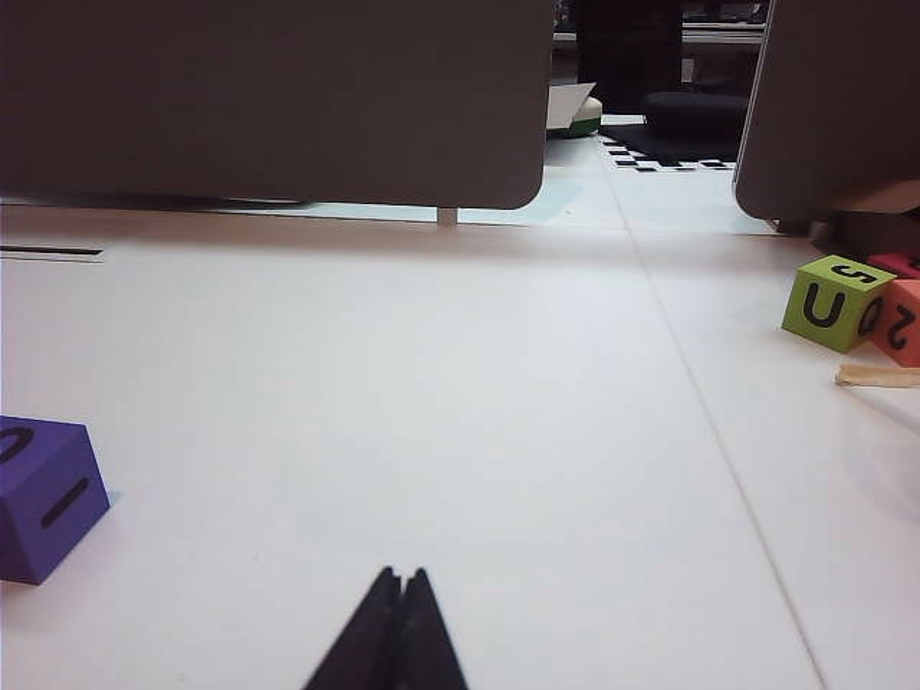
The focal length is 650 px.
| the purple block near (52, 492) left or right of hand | Left. |
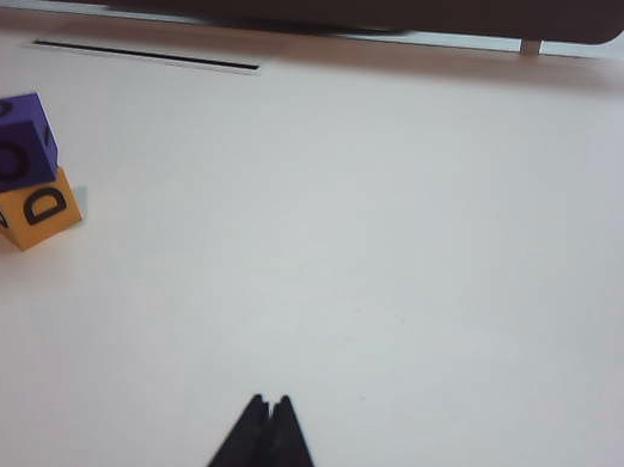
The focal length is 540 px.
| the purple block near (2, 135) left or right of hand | Left. |
